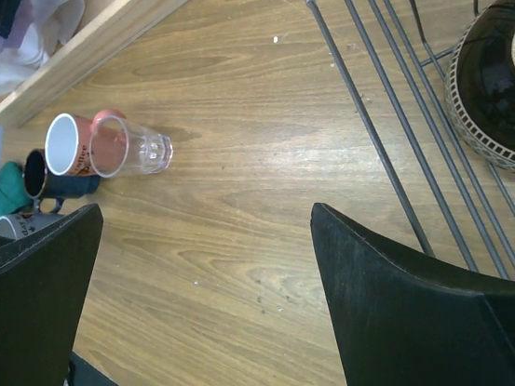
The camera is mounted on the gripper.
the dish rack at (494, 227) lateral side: right
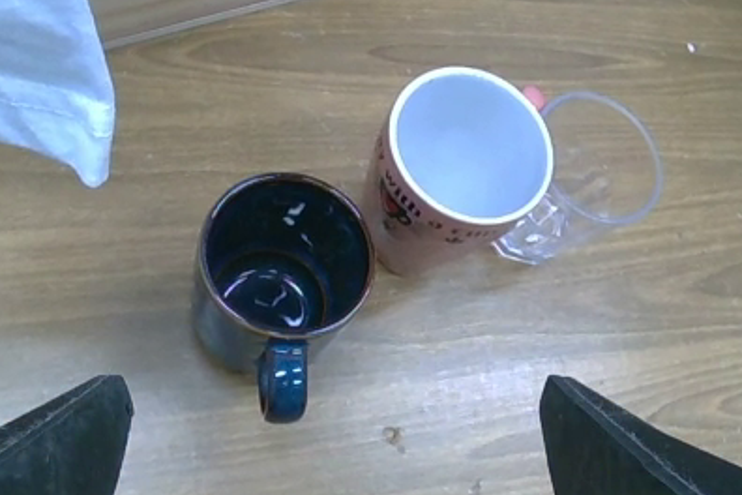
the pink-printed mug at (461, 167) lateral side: right
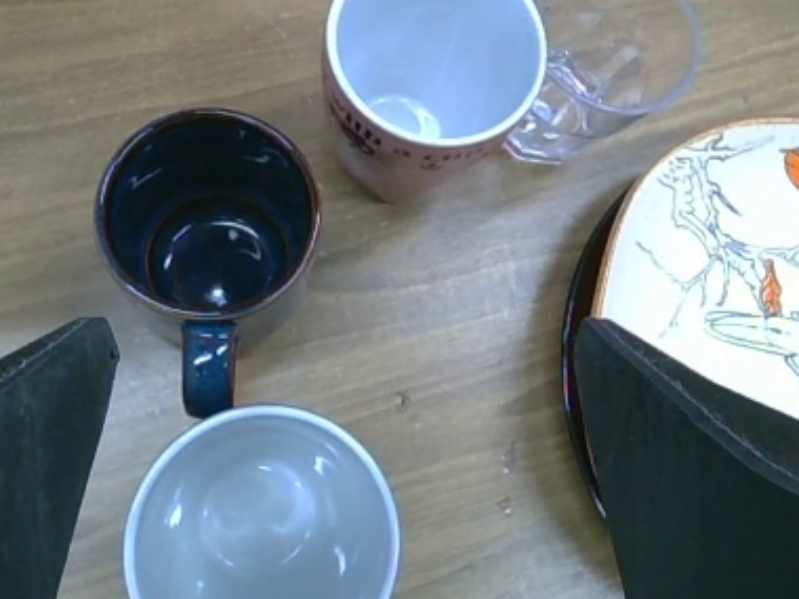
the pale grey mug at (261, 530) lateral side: left
